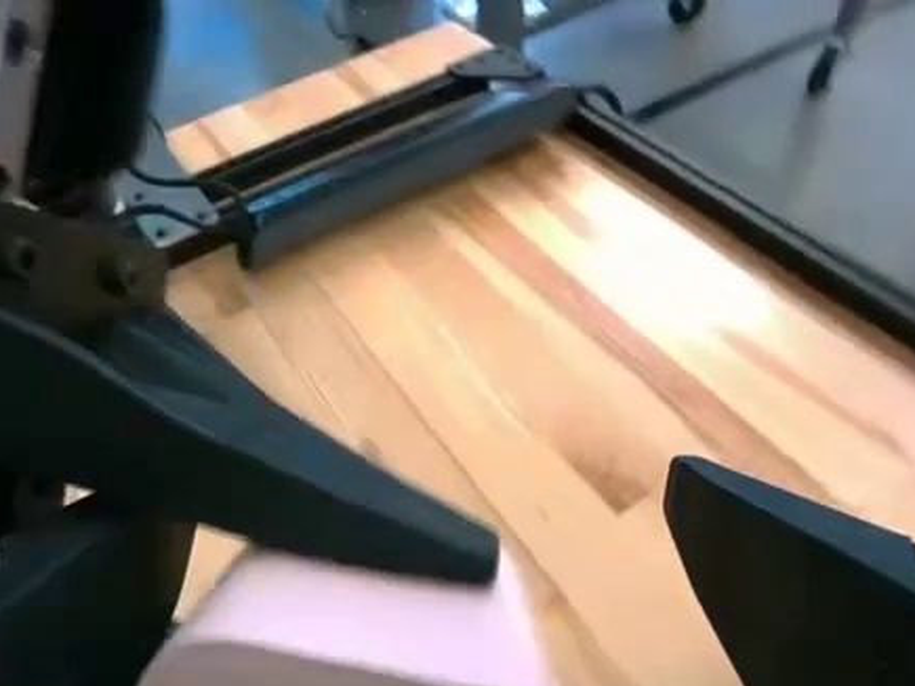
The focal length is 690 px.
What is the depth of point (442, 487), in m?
0.35
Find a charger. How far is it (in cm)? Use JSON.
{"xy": [356, 663], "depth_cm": 5.8}
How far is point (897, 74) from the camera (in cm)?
191.7
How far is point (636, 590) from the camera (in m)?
0.31
